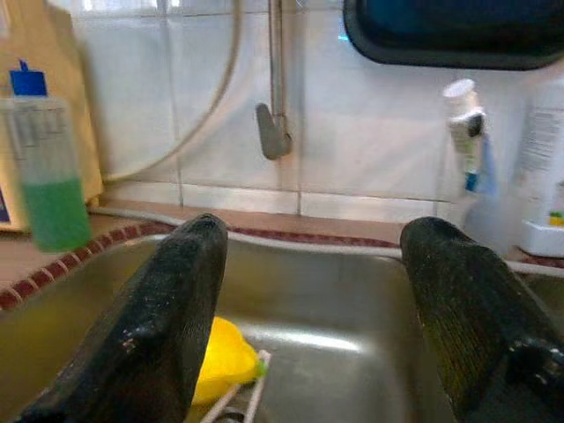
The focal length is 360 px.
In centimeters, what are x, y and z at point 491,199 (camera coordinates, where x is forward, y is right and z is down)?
(37.5, 22.4, -0.8)

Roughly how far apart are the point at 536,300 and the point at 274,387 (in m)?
0.418

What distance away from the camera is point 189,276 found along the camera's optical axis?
0.220 ft

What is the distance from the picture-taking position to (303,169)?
1.701ft

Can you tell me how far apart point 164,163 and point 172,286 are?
528 millimetres

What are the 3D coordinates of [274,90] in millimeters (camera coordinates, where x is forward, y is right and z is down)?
(460, -10, -153)

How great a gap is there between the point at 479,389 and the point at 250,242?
40.8cm

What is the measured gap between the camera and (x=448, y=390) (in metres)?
0.071

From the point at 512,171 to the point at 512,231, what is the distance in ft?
0.373

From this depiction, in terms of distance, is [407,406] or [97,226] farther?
[97,226]

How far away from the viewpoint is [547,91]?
0.395m

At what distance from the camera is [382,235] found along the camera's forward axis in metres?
0.470

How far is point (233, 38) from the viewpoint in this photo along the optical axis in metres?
0.479

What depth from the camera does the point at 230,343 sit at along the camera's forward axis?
0.419 meters

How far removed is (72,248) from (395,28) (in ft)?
1.521

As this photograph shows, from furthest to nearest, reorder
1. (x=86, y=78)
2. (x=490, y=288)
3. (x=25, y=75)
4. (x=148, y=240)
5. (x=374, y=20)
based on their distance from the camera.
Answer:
(x=86, y=78)
(x=148, y=240)
(x=374, y=20)
(x=25, y=75)
(x=490, y=288)

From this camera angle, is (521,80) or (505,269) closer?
(505,269)

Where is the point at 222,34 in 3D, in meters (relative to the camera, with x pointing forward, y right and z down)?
(0.482, -0.082, -0.237)

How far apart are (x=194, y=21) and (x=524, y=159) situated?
1.537 feet

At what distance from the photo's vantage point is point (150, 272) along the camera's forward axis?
0.220 feet

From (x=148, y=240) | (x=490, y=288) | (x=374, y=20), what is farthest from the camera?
(x=148, y=240)

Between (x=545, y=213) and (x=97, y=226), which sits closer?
(x=545, y=213)

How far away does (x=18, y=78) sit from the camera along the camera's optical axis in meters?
0.366
